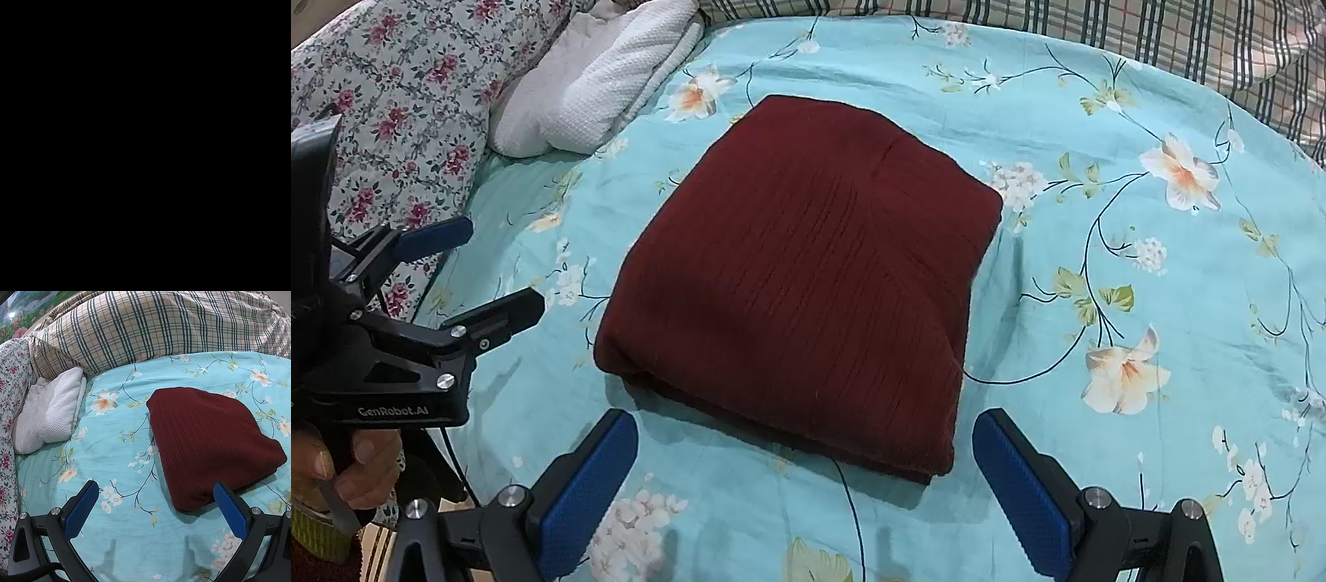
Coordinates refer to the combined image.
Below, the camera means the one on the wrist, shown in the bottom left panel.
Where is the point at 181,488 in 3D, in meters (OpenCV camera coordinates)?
(0.050, 0.072, 0.176)

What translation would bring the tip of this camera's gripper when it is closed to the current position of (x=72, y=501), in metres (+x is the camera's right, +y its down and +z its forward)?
(-0.062, 0.005, -0.049)

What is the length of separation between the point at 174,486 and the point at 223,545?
0.439 feet

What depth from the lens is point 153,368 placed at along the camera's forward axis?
0.48m

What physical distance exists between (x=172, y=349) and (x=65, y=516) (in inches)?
23.02

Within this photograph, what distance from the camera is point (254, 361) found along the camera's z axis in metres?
0.40

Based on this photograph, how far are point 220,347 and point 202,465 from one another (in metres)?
0.56

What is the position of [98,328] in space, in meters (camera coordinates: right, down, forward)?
(-0.186, -0.405, 0.381)

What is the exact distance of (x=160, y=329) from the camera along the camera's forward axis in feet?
1.33

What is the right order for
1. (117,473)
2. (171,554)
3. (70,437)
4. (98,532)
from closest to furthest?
(171,554)
(98,532)
(117,473)
(70,437)

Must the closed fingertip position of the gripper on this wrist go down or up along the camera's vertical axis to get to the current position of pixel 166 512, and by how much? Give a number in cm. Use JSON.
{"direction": "down", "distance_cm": 8.7}

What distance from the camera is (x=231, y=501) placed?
0.238 ft

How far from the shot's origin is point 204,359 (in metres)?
0.45

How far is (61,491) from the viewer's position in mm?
266

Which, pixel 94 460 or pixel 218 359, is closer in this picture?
pixel 94 460

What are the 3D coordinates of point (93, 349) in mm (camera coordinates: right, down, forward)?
(-212, -343, 440)

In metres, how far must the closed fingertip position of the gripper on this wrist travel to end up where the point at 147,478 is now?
0.13

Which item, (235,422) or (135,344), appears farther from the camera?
(135,344)

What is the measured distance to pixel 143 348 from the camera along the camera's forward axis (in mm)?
476

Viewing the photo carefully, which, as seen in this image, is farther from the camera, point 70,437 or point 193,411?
point 70,437

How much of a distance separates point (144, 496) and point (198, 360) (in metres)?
0.51

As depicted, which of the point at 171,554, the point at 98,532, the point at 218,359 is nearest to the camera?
the point at 171,554

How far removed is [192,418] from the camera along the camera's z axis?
23.7 cm

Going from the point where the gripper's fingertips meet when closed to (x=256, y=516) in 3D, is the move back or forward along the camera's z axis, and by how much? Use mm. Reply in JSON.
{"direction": "back", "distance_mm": 78}

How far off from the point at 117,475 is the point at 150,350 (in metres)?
0.48

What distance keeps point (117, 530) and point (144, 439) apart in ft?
0.66

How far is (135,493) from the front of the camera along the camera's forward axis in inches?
9.49
